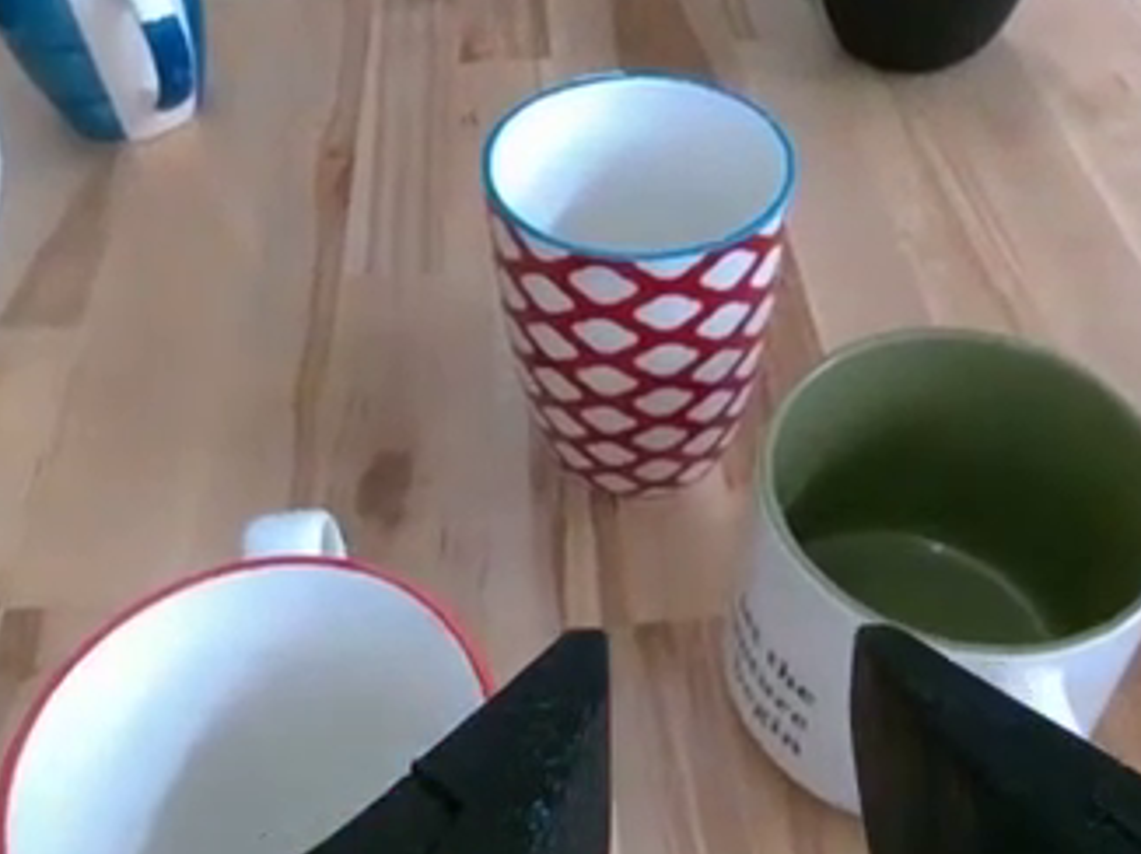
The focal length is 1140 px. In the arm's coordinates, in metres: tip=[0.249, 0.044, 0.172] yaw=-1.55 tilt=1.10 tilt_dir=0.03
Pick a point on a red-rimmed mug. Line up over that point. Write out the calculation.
Red-rimmed mug: pixel (236, 719)
Where the gripper would land: below the picture
Offset right in the picture ≈ -0.096 m
Offset up in the picture ≈ 0.063 m
Picture right, in the arm's axes = (cos(yaw), sin(yaw)) = (cos(-1.55), sin(-1.55)) = (0.021, -1.000)
Picture up, in the arm's axes = (-sin(yaw), cos(yaw)) = (1.000, 0.021)
Move = offset right × picture right + offset up × picture up = -0.096 × (0.021, -1.000) + 0.063 × (1.000, 0.021) = (0.061, 0.097) m
Target = tip + move = (0.249, 0.044) + (0.061, 0.097) = (0.310, 0.141) m
Length of the move = √(0.061² + 0.097²) = 0.115 m
Lined up before the move (within 0.02 m)? 0.115 ≥ 0.02, so no
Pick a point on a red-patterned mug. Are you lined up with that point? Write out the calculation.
Red-patterned mug: pixel (638, 166)
Where the gripper would land: below the picture
Offset right in the picture ≈ -0.012 m
Offset up in the picture ≈ 0.241 m
Picture right, in the arm's axes = (cos(yaw), sin(yaw)) = (cos(-1.55), sin(-1.55)) = (0.021, -1.000)
Picture up, in the arm's axes = (-sin(yaw), cos(yaw)) = (1.000, 0.021)
Move = offset right × picture right + offset up × picture up = -0.012 × (0.021, -1.000) + 0.241 × (1.000, 0.021) = (0.241, 0.017) m
Target = tip + move = (0.249, 0.044) + (0.241, 0.017) = (0.490, 0.061) m
Length of the move = √(0.241² + 0.017²) = 0.242 m
Lined up (within 0.02 m)? 0.242 ≥ 0.02, so no
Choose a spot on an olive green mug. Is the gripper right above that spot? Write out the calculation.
Olive green mug: pixel (967, 491)
Where the gripper would land: below the picture
Offset right in the picture ≈ 0.080 m
Offset up in the picture ≈ 0.153 m
Picture right, in the arm's axes = (cos(yaw), sin(yaw)) = (cos(-1.55), sin(-1.55)) = (0.021, -1.000)
Picture up, in the arm's axes = (-sin(yaw), cos(yaw)) = (1.000, 0.021)
Move = offset right × picture right + offset up × picture up = 0.080 × (0.021, -1.000) + 0.153 × (1.000, 0.021) = (0.155, -0.077) m
Target = tip + move = (0.249, 0.044) + (0.155, -0.077) = (0.404, -0.033) m
Length of the move = √(0.155² + (-0.077)²) = 0.173 m
Lined up (within 0.02 m)? 0.173 ≥ 0.02, so no
